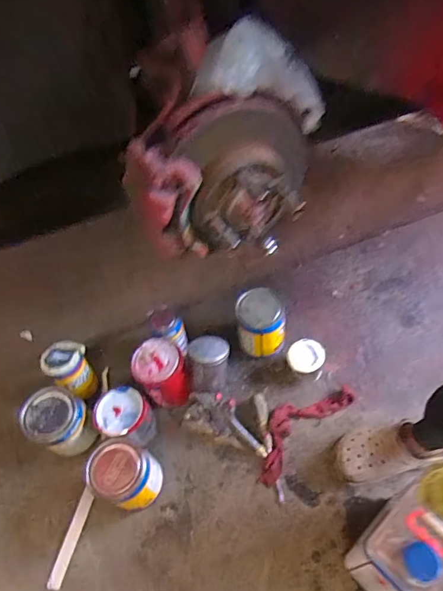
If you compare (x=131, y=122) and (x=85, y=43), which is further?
(x=131, y=122)

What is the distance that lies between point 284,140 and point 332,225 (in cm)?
94.8

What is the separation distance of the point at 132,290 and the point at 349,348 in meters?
0.749

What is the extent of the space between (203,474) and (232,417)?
13.5cm

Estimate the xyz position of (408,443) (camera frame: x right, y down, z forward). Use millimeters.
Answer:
(360, 287, 795)

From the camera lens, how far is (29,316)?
4.427 feet

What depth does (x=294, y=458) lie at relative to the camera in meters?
0.870

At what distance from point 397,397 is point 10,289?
108.1cm

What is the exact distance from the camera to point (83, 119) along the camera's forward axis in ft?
2.283

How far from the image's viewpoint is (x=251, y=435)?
87.6 centimetres

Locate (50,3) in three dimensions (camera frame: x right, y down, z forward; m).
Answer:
(-0.170, -0.294, 0.483)

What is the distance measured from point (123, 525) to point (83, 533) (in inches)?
3.10

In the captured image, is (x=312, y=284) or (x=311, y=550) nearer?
(x=311, y=550)

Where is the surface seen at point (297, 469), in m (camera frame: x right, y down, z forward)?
(0.155, 0.354, 0.856)

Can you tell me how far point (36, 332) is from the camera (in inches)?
54.22

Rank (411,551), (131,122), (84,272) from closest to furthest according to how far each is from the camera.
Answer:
(411,551) → (131,122) → (84,272)

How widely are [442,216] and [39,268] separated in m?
1.198

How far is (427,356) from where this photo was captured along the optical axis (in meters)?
0.997

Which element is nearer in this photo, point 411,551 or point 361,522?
point 411,551

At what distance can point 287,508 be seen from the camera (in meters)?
0.810

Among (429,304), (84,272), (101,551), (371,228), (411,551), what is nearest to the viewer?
(411,551)

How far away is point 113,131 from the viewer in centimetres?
74.2

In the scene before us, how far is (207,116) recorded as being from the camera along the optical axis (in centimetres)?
52.7
